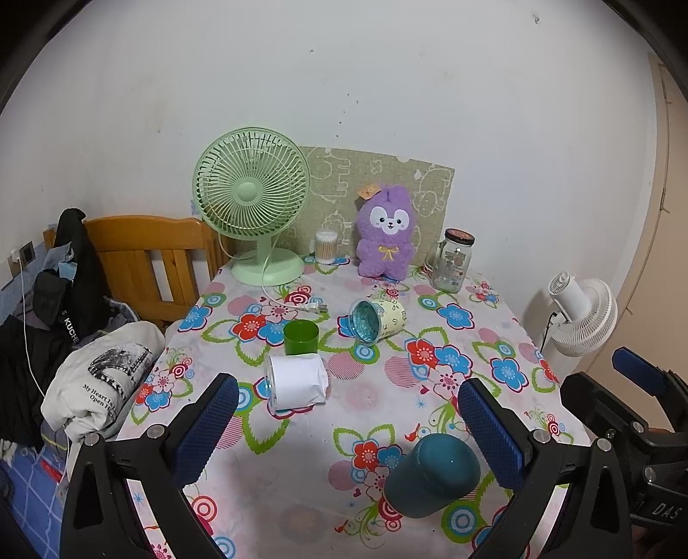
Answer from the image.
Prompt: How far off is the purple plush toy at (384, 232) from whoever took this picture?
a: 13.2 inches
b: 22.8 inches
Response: b: 22.8 inches

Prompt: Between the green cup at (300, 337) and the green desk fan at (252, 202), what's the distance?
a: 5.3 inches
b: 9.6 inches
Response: b: 9.6 inches

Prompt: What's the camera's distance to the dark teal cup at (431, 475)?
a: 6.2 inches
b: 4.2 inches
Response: a: 6.2 inches

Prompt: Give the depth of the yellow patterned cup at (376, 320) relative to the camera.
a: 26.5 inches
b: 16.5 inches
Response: b: 16.5 inches

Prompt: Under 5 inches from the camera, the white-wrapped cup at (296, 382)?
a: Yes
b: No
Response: b: No

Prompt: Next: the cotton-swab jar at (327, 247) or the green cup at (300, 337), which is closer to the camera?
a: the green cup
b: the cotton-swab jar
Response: a: the green cup

